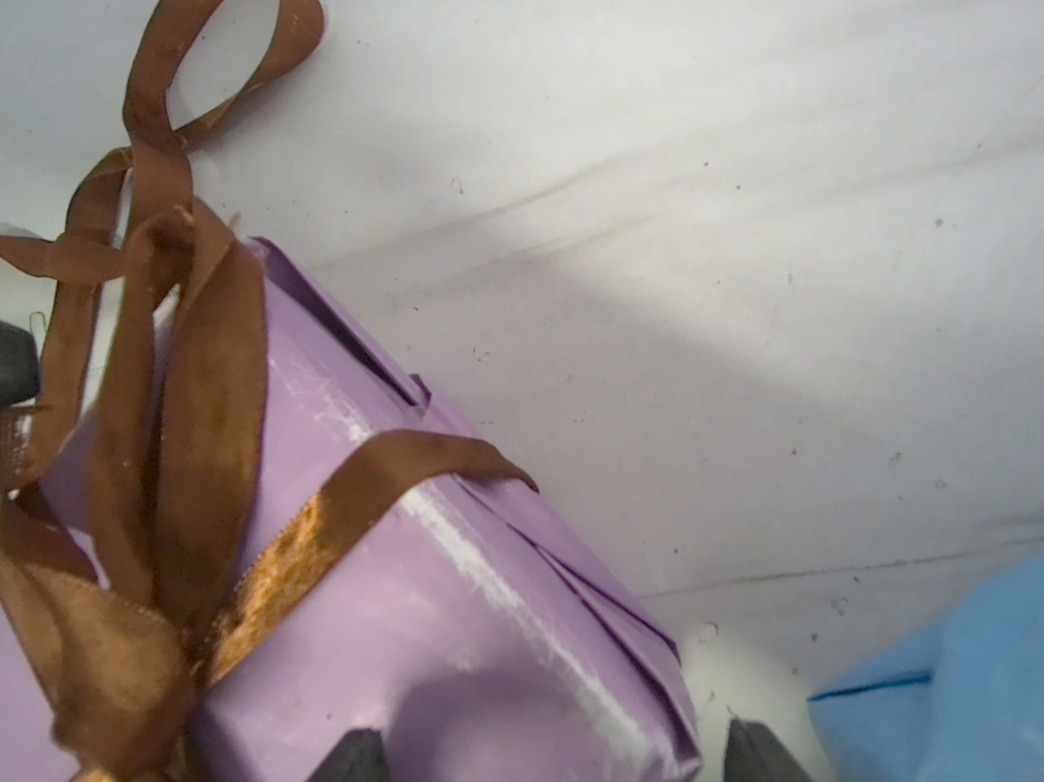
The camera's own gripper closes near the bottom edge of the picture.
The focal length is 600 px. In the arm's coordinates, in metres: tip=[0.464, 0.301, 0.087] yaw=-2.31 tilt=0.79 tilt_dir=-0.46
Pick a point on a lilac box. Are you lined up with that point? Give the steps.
Lilac box: pixel (474, 641)
Going straight down, the gripper lands at: (553, 761)
Gap right in the image ≈ -0.011 m
Gap up in the image ≈ 0.017 m
Image right, in the arm's axes = (cos(yaw), sin(yaw)) = (cos(-2.31), sin(-2.31)) = (-0.674, -0.739)
Image up, in the arm's axes = (-sin(yaw), cos(yaw)) = (0.739, -0.674)
Move = gap right · image right + gap up · image up = -0.011 · (-0.674, -0.739) + 0.017 · (0.739, -0.674) = (0.020, -0.003) m
Target = tip + move = (0.464, 0.301) + (0.020, -0.003) = (0.484, 0.298) m
Distance to move = √(0.020² + (-0.003)²) = 0.02022 m
Lined up (within 0.02 m)? 0.02022 ≥ 0.02, so no
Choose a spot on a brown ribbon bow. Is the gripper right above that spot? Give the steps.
Brown ribbon bow: pixel (132, 644)
Going straight down, the gripper lands at: (553, 761)
Gap right in the image ≈ -0.071 m
Gap up in the image ≈ 0.015 m
Image right, in the arm's axes = (cos(yaw), sin(yaw)) = (cos(-2.31), sin(-2.31)) = (-0.674, -0.739)
Image up, in the arm's axes = (-sin(yaw), cos(yaw)) = (0.739, -0.674)
Move = gap right · image right + gap up · image up = -0.071 · (-0.674, -0.739) + 0.015 · (0.739, -0.674) = (0.059, 0.042) m
Target = tip + move = (0.464, 0.301) + (0.059, 0.042) = (0.523, 0.343) m
Distance to move = √(0.059² + 0.042²) = 0.072 m
Lined up (within 0.02 m)? 0.072 ≥ 0.02, so no
